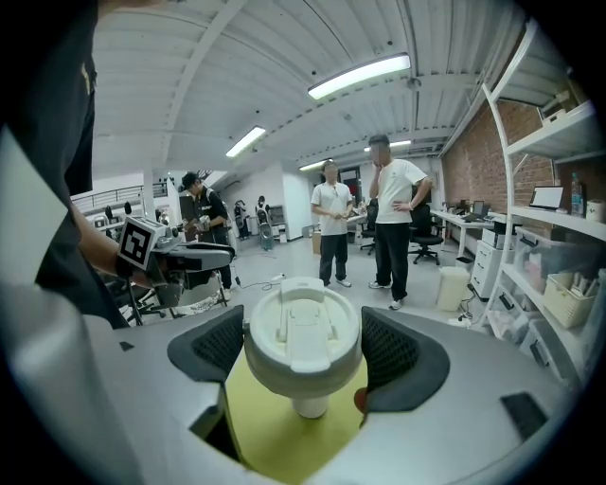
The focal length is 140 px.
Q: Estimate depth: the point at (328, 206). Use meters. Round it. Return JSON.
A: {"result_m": 1.6}
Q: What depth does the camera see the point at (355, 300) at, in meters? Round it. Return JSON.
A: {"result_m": 1.5}
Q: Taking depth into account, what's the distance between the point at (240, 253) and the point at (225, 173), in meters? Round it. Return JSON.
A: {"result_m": 2.9}
